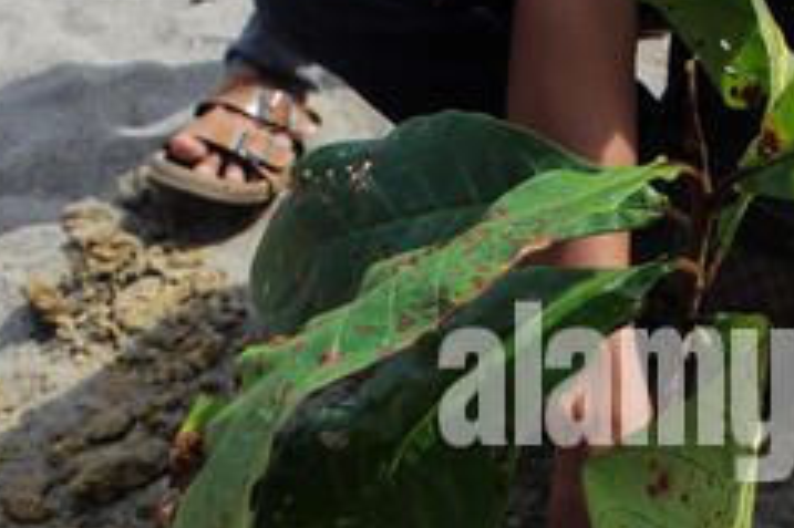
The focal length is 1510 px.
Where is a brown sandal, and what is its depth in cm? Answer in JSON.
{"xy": [240, 144], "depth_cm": 130.6}
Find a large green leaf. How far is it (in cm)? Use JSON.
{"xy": [360, 350], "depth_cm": 61.3}
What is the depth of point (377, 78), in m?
1.15
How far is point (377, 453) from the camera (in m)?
0.69
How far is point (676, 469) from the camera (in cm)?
64.0
